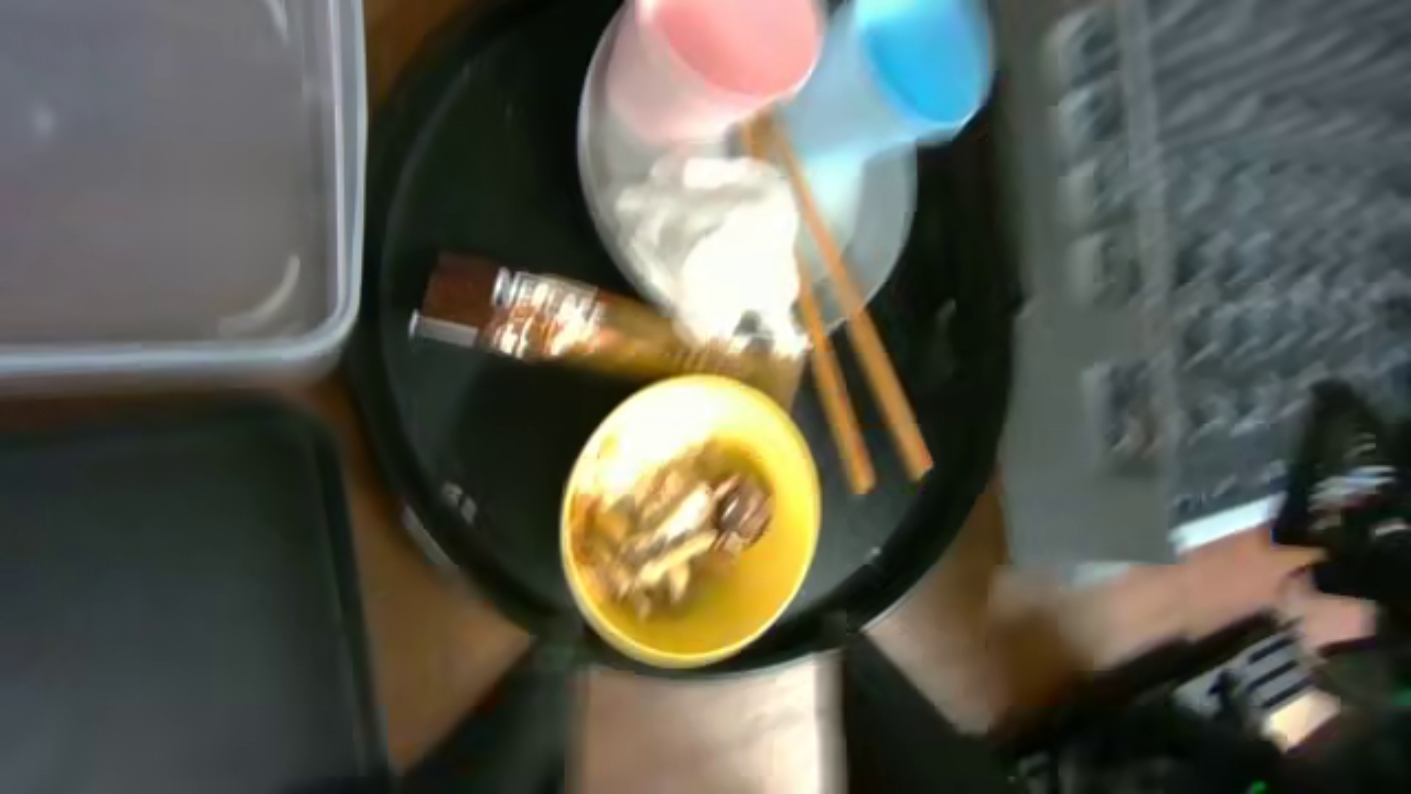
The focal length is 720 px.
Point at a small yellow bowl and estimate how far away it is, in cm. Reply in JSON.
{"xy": [693, 409], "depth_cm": 32.5}
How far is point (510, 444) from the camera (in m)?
0.318
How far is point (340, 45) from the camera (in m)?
0.205
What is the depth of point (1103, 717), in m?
0.471
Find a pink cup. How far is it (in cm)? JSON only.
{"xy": [713, 56], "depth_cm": 28.8}
